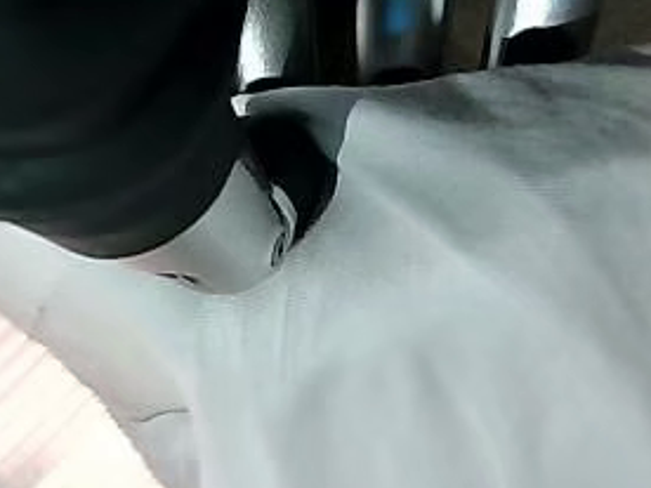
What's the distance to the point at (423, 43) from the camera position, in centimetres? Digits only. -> 13.9
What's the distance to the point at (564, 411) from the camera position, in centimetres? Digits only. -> 10.4
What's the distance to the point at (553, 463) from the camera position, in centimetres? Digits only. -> 10.6
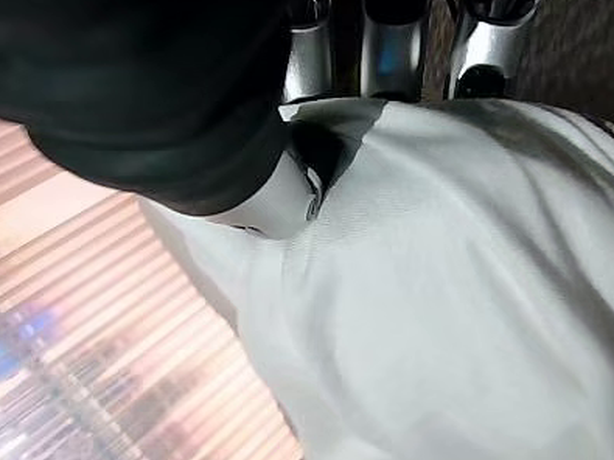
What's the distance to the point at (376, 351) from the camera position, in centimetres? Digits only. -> 11.4
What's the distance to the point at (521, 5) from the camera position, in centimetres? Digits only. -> 12.1
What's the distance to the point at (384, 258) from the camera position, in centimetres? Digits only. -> 10.7
